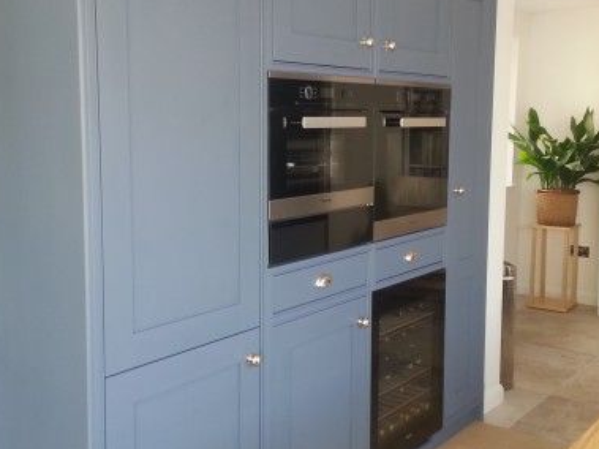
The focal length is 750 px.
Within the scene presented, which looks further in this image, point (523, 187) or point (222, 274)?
point (523, 187)

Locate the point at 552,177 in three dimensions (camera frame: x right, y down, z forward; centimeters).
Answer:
(187, -35, 551)

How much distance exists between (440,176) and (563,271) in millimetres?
3062

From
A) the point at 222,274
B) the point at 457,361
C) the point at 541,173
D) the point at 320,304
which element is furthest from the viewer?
the point at 541,173

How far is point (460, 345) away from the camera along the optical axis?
3.43 meters

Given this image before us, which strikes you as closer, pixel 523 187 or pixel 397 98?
pixel 397 98

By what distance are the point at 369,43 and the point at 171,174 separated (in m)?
1.02

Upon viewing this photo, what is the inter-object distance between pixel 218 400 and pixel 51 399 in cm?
48

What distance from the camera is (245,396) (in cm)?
223

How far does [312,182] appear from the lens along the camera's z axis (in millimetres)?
2413

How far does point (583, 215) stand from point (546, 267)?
50cm

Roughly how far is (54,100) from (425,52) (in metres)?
1.65

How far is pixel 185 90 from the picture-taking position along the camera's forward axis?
1.93m

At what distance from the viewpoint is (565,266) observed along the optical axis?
18.7 ft

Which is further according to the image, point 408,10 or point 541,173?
point 541,173

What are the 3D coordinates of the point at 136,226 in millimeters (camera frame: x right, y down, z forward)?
(-401, 5, 1844)

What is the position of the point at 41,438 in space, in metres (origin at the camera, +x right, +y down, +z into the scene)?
(-0.65, 0.54, 1.92)

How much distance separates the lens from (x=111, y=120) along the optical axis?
1.75 m

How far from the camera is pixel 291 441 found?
2448 mm

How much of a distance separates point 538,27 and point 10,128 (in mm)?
4944

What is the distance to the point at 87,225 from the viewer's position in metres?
1.73

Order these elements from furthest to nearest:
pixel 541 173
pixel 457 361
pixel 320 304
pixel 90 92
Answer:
pixel 541 173
pixel 457 361
pixel 320 304
pixel 90 92

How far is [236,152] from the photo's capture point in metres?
2.10
